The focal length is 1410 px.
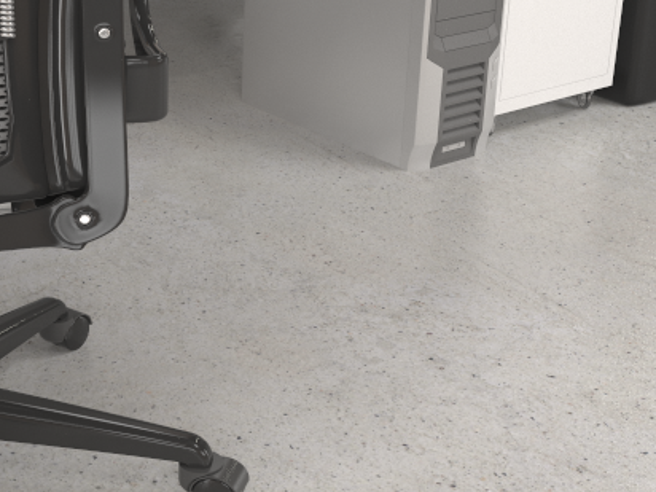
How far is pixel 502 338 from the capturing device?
2.08 m

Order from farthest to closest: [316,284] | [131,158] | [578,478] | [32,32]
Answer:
[131,158]
[316,284]
[578,478]
[32,32]

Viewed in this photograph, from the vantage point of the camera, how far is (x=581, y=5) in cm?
293

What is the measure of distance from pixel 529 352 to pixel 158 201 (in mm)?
780

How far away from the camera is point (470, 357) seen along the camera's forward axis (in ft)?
6.64

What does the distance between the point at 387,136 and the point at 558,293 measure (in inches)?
24.4

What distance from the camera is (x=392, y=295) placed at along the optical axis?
220cm

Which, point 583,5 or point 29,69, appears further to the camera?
point 583,5

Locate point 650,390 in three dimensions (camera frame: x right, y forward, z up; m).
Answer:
(0.44, 1.96, -0.20)

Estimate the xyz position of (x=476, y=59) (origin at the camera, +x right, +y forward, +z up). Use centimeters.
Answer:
(28, 269, 36)

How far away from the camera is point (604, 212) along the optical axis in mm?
2561

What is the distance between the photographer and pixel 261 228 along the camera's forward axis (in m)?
2.41

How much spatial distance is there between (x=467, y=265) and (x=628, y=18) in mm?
1010

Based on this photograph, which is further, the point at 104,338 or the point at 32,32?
the point at 104,338

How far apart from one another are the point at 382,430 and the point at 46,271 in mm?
669

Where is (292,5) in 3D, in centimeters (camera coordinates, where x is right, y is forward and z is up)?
(-7, 285, 49)

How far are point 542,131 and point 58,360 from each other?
137 cm

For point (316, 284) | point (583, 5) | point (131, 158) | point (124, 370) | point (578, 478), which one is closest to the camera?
point (578, 478)

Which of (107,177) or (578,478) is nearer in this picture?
(107,177)

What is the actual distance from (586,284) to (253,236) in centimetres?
55

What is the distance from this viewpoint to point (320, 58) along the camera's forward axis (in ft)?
9.25

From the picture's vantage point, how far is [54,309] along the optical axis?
1905 mm

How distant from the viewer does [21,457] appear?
5.63 feet
